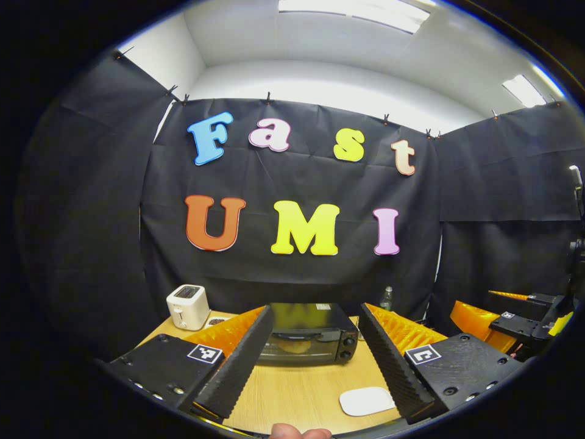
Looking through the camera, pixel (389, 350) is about 7.0 cm away.
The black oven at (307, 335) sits 41.7 cm from the camera.
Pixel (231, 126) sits 91.9 cm from the camera.
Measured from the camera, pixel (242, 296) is 84.1 cm away.
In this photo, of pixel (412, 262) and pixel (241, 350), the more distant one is pixel (412, 262).
